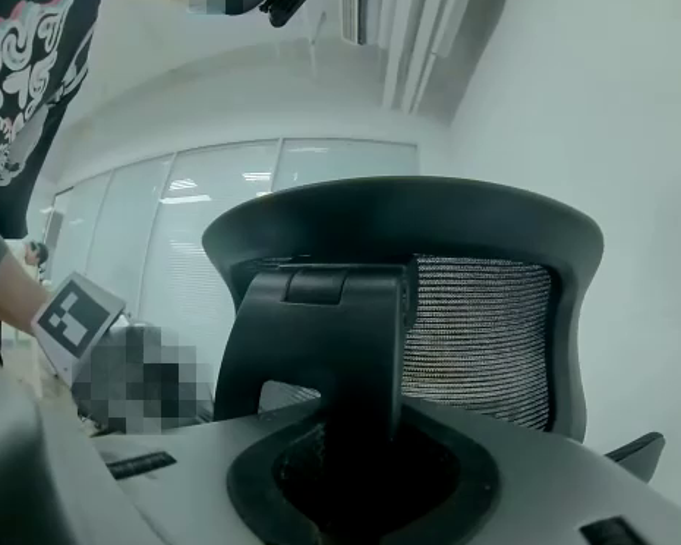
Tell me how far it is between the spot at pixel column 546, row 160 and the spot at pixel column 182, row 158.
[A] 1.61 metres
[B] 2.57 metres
B
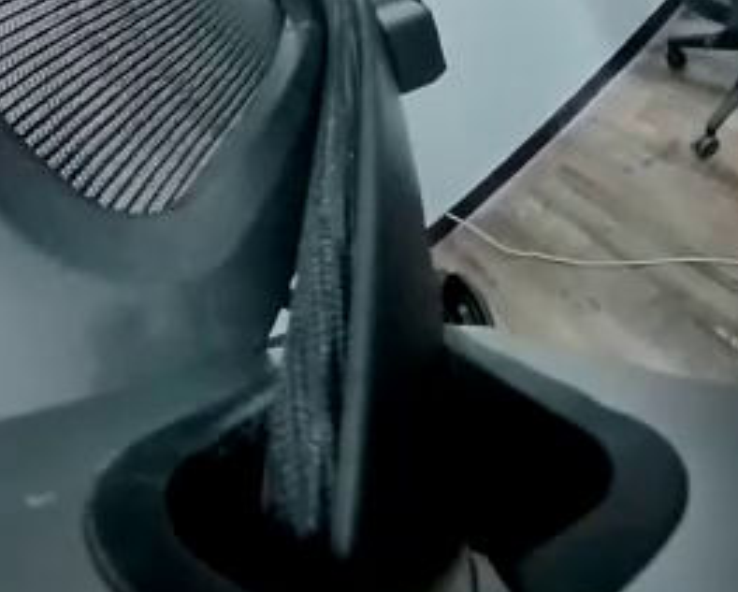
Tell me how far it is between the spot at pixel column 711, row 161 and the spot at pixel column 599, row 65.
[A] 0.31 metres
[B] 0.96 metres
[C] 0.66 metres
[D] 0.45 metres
D
